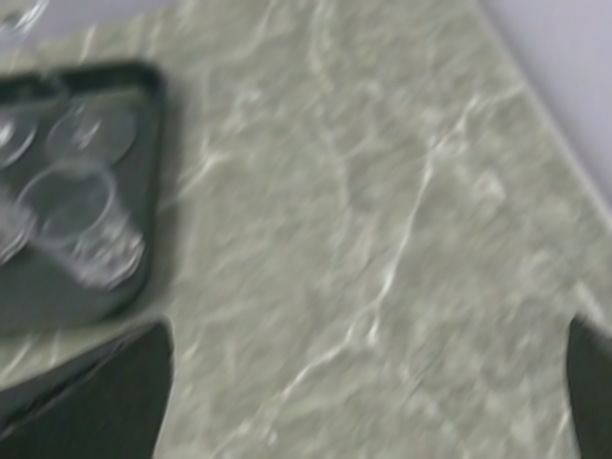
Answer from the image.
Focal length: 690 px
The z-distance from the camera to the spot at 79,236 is 488 millimeters.
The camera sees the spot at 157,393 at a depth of 146 millimeters.
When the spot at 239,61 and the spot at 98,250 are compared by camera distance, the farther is the spot at 239,61.
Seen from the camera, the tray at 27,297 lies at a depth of 507 millimeters.
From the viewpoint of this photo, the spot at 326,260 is 481 millimeters away.
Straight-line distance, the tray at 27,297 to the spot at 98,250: 62 millimeters.
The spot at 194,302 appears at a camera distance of 481 millimeters.
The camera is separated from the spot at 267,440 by 421 millimeters.
